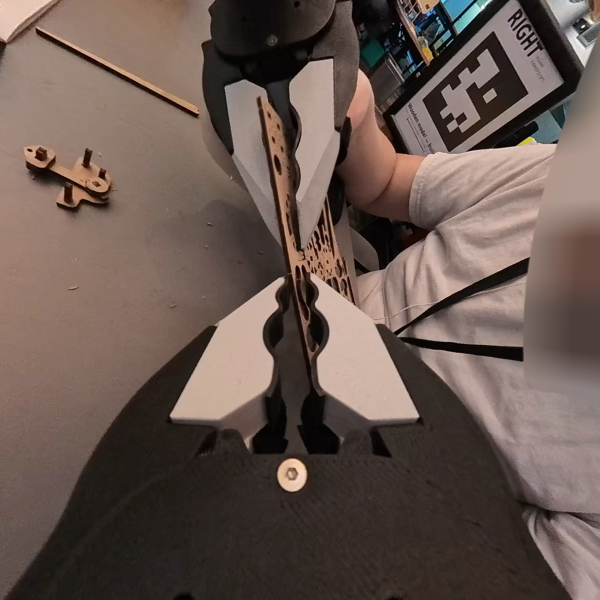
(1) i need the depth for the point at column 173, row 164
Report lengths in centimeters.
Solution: about 20.1 cm
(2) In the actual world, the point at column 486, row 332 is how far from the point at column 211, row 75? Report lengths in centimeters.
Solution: about 33.6 cm
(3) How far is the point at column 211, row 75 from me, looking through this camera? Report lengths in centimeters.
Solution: about 14.9 cm
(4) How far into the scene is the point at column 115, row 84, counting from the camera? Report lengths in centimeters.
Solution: about 19.1 cm
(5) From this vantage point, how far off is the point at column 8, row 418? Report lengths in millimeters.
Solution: about 105 mm
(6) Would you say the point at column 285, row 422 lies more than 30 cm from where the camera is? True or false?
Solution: false
